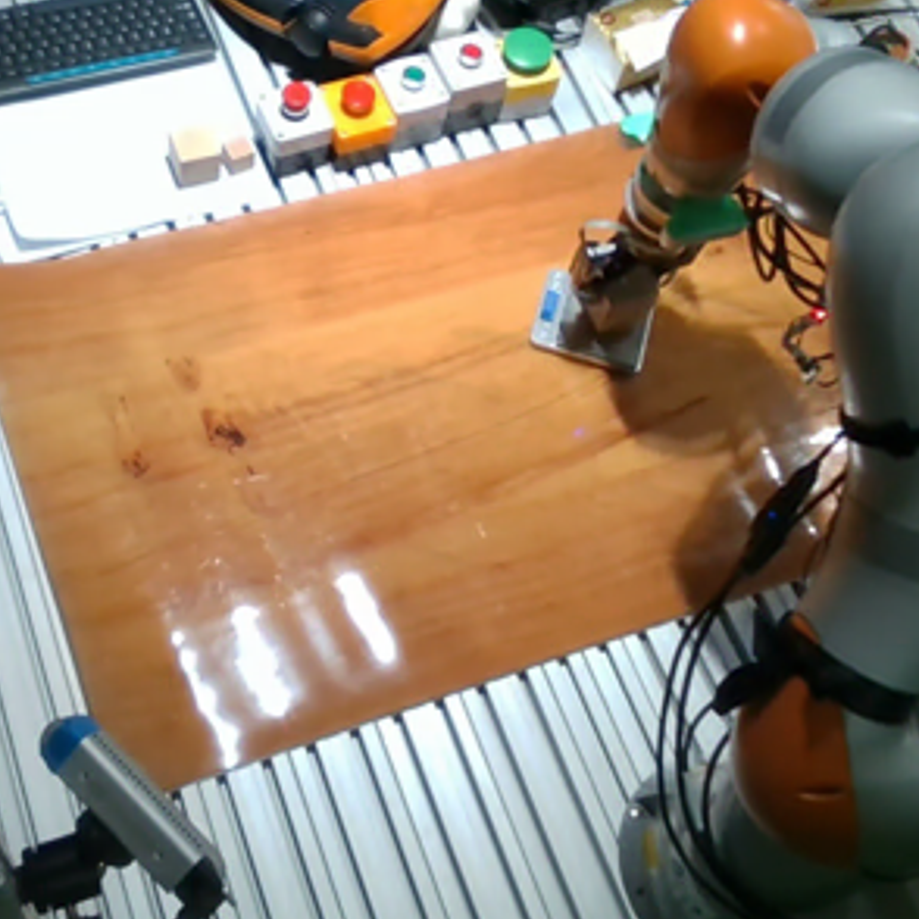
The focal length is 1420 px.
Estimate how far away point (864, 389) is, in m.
0.896
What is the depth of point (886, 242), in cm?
84.1
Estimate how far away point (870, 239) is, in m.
0.849
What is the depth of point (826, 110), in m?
1.002
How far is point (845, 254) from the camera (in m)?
0.868
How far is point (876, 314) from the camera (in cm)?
85.7
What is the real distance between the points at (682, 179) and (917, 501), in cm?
48.6
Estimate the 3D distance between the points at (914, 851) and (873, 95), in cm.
52.1
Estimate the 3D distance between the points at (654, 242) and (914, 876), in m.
0.668
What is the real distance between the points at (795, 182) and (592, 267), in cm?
44.1
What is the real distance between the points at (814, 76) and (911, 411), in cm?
29.4
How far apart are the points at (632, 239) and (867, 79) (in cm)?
43.6
